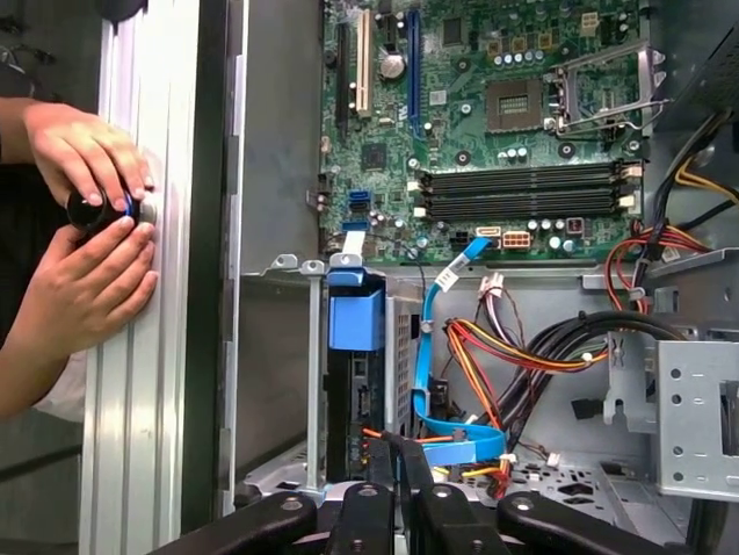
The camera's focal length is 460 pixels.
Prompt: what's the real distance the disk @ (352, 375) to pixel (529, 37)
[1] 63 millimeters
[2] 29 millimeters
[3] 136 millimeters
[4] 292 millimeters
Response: 4

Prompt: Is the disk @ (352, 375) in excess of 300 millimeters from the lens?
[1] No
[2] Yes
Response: 1

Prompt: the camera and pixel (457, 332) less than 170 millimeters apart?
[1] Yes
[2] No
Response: 2

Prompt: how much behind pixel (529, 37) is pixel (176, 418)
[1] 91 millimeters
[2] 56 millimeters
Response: 1

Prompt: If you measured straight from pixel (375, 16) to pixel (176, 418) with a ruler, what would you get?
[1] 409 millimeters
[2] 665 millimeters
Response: 1

